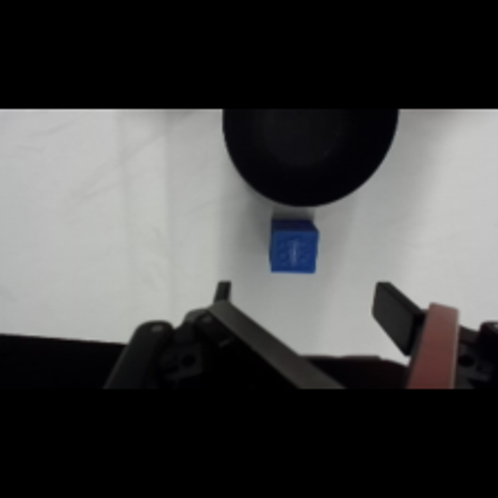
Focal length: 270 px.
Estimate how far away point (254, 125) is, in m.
0.317
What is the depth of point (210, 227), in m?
0.373
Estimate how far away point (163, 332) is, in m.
0.098
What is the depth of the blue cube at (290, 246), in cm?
33.8
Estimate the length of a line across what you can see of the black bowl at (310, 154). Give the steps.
Physical size ~ 15.9 cm
Edges: (230, 157), (383, 157)
Size in pixels = 383 - 230 = 153 px
